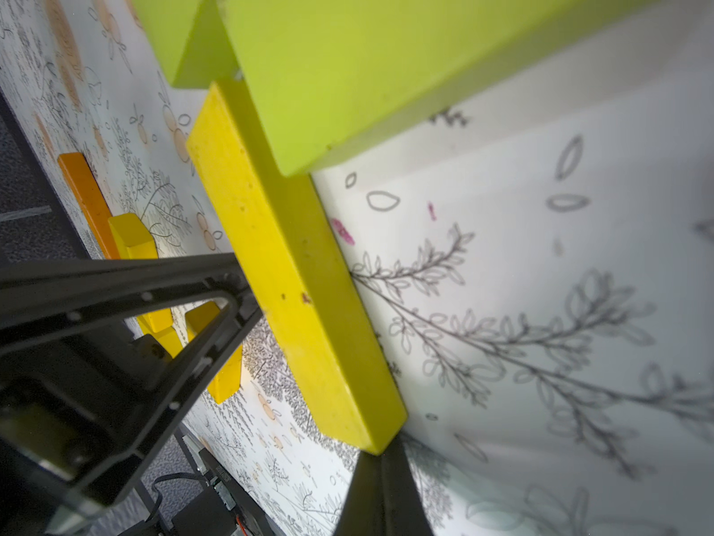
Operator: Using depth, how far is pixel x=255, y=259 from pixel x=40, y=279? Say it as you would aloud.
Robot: six centimetres
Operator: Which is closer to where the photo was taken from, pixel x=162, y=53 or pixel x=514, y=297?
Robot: pixel x=514, y=297
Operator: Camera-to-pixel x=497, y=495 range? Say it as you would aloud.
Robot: seven centimetres
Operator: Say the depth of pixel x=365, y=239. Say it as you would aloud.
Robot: seven centimetres
